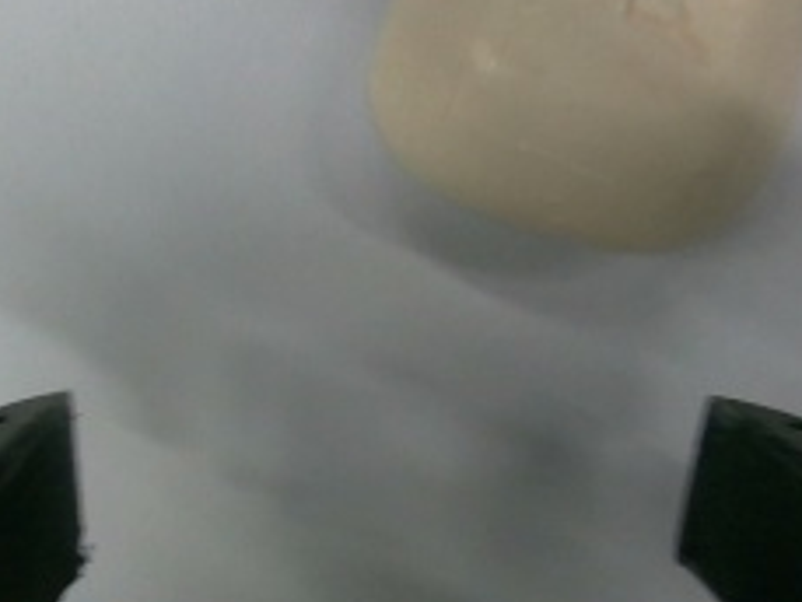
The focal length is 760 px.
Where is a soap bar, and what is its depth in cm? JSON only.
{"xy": [593, 96], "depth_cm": 8.4}
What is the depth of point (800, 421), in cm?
8.4
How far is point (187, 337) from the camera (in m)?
0.127
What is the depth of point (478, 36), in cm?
8.8
